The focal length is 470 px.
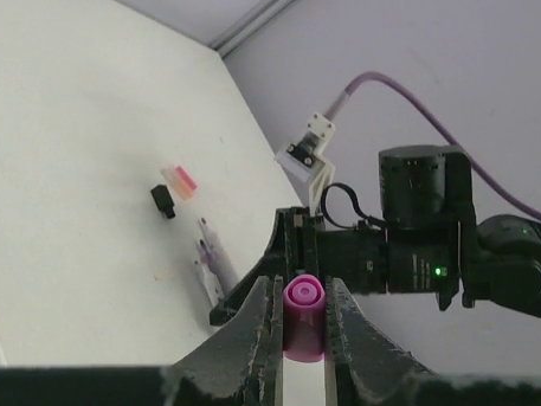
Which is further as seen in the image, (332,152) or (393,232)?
(332,152)

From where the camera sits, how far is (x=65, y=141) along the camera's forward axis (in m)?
0.409

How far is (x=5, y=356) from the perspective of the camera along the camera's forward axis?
0.879 feet

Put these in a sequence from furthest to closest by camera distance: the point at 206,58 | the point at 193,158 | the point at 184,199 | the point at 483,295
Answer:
the point at 206,58, the point at 193,158, the point at 184,199, the point at 483,295

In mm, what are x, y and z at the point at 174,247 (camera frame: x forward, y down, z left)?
(448, 43, 90)

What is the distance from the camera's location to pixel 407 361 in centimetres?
7.8

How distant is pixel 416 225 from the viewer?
345mm

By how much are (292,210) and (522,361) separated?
21.49 inches

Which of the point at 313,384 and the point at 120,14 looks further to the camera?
the point at 120,14

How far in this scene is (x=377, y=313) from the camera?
0.783m

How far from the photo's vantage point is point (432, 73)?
73.5cm

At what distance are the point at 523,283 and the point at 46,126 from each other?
0.398m

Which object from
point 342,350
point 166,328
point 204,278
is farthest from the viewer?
point 204,278

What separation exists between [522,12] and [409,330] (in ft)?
1.730

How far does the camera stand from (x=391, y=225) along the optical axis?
358 mm

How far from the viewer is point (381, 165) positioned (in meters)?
0.354

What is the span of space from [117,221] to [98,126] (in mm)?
107

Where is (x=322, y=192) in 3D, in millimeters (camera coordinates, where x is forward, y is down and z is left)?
(391, -9, -44)

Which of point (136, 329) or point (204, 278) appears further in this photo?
point (204, 278)

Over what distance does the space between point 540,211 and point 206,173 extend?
1.603 ft

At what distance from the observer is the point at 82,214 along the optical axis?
376 mm

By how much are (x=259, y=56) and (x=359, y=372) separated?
84.3 cm

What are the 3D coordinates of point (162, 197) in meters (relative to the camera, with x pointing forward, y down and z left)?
(0.458, -0.005, 0.103)
